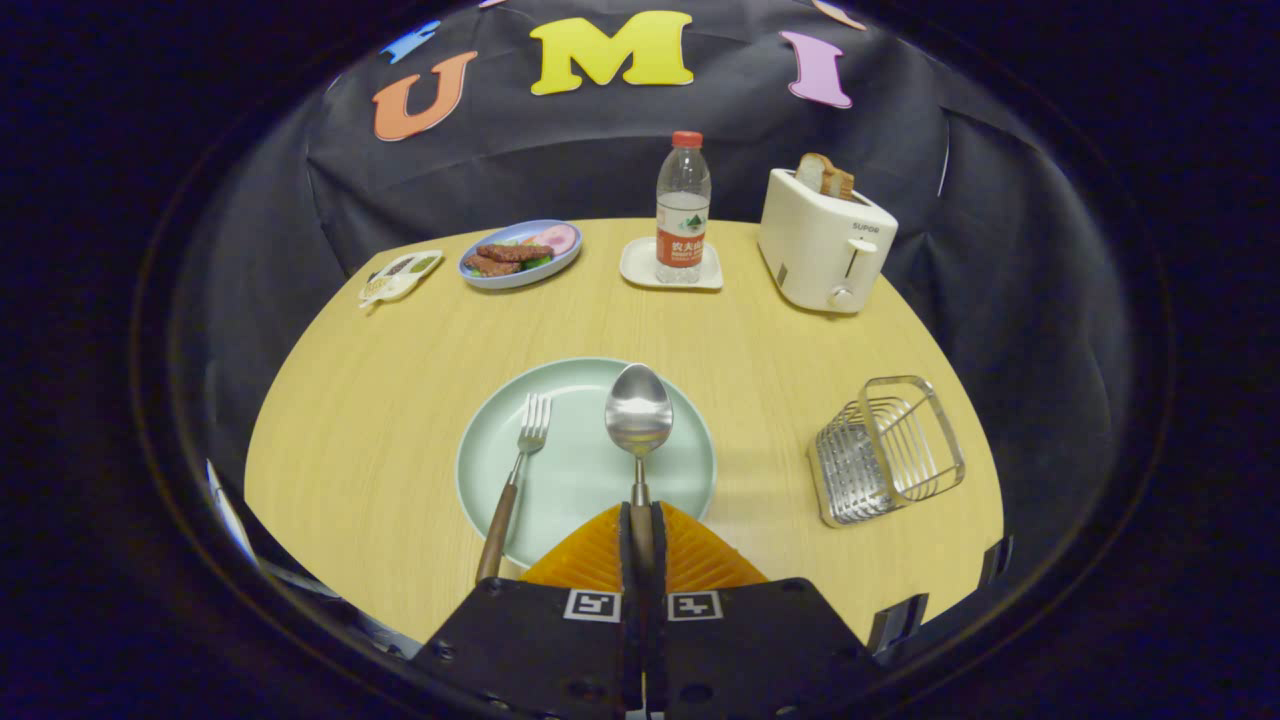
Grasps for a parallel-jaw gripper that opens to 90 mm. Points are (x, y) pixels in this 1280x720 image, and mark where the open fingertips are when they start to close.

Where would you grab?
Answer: [[485, 515], [540, 523]]

